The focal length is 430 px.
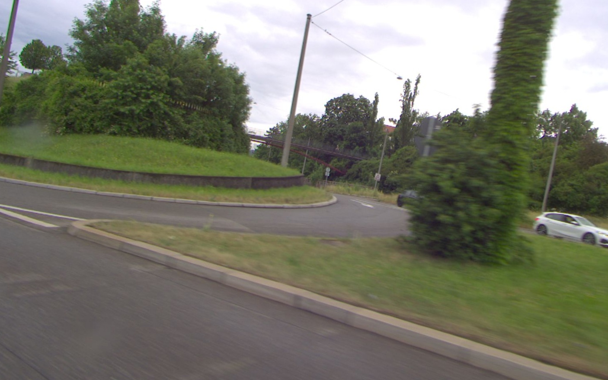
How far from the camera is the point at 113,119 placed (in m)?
26.5

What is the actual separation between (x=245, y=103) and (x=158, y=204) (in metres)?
16.8

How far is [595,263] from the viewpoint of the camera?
10.1 metres

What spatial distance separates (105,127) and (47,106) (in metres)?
4.33

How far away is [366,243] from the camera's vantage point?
34.9 feet

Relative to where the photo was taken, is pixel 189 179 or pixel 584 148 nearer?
pixel 189 179

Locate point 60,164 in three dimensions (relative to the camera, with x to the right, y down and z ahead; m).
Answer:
(-10.83, -1.11, 20.20)

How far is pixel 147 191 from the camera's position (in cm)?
1813

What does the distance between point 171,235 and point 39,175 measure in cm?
1364

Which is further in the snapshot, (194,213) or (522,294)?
(194,213)

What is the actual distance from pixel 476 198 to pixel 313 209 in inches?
486

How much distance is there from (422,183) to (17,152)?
21.1 metres

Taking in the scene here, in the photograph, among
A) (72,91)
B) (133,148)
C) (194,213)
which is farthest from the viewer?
(72,91)

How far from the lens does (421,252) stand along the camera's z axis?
979cm

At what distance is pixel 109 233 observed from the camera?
818 cm

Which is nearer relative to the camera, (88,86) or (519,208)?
(519,208)

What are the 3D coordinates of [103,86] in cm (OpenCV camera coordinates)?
(-1282, -642, 2877)

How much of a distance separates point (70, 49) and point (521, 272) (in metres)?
32.5

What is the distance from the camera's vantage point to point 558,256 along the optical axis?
36.3 ft

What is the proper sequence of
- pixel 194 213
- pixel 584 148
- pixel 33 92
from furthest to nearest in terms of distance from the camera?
pixel 584 148 → pixel 33 92 → pixel 194 213

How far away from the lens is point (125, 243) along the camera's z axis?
7432mm

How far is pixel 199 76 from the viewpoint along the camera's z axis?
2886cm

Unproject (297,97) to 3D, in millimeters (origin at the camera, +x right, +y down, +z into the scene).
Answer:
(-384, -6514, 31496)
